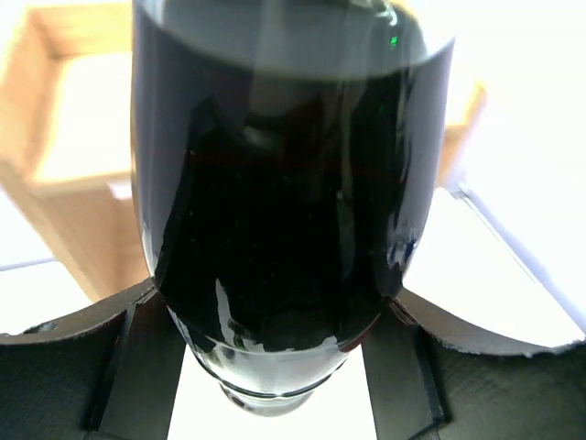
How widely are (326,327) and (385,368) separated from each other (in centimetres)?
2.6

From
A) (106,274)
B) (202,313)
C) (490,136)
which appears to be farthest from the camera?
(490,136)

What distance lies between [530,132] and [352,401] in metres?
0.644

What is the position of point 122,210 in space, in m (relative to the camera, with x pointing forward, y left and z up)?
(0.522, 0.248, 0.017)

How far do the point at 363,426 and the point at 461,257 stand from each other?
16.61 inches

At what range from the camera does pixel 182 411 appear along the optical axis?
1.796ft

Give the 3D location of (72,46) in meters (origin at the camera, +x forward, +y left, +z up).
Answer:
(0.358, 0.221, 0.178)

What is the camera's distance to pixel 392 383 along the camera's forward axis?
90 mm

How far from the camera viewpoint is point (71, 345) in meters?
0.062

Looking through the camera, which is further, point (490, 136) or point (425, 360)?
point (490, 136)

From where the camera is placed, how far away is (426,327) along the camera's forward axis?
0.078 m

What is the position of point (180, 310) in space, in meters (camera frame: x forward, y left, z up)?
(0.088, 0.027, -0.022)

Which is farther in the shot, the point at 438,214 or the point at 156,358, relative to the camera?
the point at 438,214

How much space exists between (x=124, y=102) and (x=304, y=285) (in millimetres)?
324

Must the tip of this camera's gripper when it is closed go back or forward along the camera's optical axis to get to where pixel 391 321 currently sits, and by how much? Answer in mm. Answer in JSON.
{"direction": "back", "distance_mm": 59}

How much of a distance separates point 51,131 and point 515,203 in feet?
2.868

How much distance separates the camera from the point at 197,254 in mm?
73

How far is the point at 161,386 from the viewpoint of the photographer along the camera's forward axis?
0.103 m

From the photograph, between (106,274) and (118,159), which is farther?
(106,274)

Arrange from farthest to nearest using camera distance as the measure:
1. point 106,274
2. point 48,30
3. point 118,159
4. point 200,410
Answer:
point 200,410 → point 106,274 → point 48,30 → point 118,159

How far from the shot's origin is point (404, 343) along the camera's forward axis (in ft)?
0.265

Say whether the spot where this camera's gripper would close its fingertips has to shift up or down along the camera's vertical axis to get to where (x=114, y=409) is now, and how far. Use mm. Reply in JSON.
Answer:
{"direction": "down", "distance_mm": 22}

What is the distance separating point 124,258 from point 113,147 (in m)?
0.225

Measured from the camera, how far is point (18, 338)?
62 millimetres

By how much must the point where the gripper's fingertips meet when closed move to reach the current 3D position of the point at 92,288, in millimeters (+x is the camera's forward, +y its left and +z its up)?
(210, 195, -49)

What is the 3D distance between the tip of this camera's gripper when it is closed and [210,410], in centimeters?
50.0

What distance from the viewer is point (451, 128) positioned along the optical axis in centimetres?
34.7
